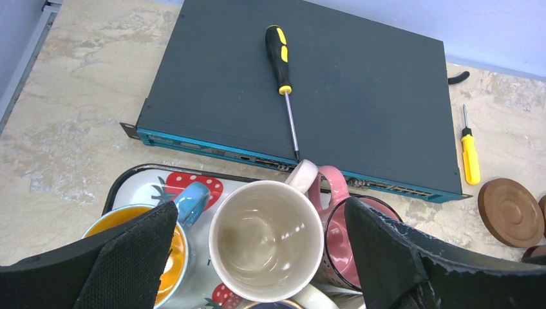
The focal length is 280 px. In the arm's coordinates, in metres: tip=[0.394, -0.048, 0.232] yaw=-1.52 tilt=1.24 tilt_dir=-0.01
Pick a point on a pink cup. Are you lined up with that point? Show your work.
Pink cup: pixel (336, 273)
Where the gripper would land if it went straight down: (236, 243)
Offset right in the picture: about 0.078 m
Offset up in the picture: about -0.034 m
Picture right, in the arm's axes = (cos(yaw), sin(yaw)) = (cos(-1.52), sin(-1.52)) = (0.051, -0.999)
Picture up, in the arm's axes = (-sin(yaw), cos(yaw)) = (0.999, 0.051)
Move = offset right * picture right + offset up * picture up = 0.078 * (0.051, -0.999) + (-0.034) * (0.999, 0.051) = (-0.030, -0.080) m
New position = tip + move = (0.394, -0.048) + (-0.030, -0.080) = (0.364, -0.128) m
Distance to move = sqrt((-0.030)^2 + (-0.080)^2) = 0.085 m
Lined up (within 0.02 m)? 0.085 >= 0.02, so no
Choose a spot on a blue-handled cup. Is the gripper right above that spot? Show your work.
Blue-handled cup: pixel (192, 199)
Where the gripper would land if it went straight down: (236, 243)
Offset right in the picture: about -0.048 m
Offset up in the picture: about 0.028 m
Picture right, in the arm's axes = (cos(yaw), sin(yaw)) = (cos(-1.52), sin(-1.52)) = (0.051, -0.999)
Picture up, in the arm's axes = (-sin(yaw), cos(yaw)) = (0.999, 0.051)
Move = offset right * picture right + offset up * picture up = -0.048 * (0.051, -0.999) + 0.028 * (0.999, 0.051) = (0.026, 0.049) m
New position = tip + move = (0.394, -0.048) + (0.026, 0.049) = (0.420, 0.001) m
Distance to move = sqrt(0.026^2 + 0.049^2) = 0.055 m
Lined up (within 0.02 m)? 0.055 >= 0.02, so no
